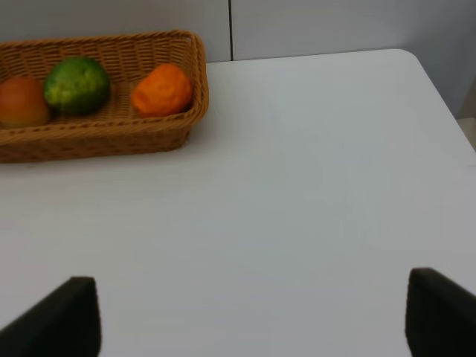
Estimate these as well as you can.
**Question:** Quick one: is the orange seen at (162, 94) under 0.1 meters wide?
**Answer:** Yes.

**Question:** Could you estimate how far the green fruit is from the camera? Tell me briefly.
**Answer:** Roughly 0.552 meters.

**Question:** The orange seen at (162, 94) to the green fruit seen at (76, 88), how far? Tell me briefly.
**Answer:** 0.117 meters or so.

